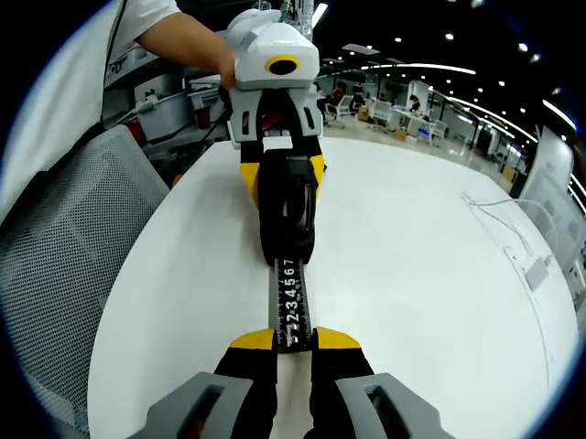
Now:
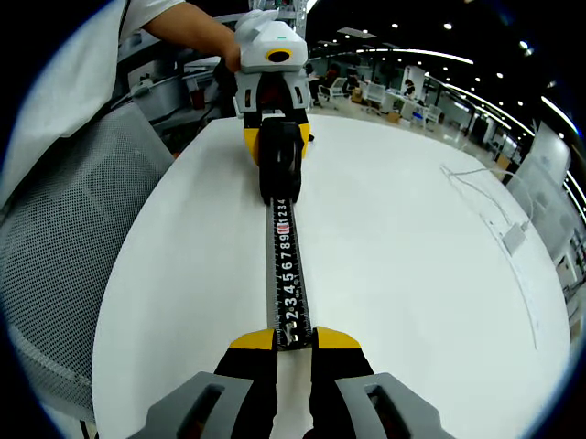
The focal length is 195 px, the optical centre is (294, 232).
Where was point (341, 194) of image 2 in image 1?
[359, 241]
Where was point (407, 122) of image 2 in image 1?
[414, 138]
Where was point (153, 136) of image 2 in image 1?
[145, 163]
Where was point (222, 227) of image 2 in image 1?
[217, 287]
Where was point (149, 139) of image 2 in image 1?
[141, 166]
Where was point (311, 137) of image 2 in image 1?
[325, 167]
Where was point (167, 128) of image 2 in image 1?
[172, 147]
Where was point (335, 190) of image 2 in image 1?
[352, 237]
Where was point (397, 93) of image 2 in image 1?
[403, 110]
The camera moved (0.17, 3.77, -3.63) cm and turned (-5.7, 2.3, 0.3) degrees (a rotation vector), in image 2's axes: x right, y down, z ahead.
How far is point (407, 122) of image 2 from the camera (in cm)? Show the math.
In image 1: (414, 138)
Lens distortion: too large to triangulate
Estimated depth ≈ 308.2 cm
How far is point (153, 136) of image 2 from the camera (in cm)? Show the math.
In image 1: (145, 163)
Lens distortion: too large to triangulate
Estimated depth ≈ 25.5 cm
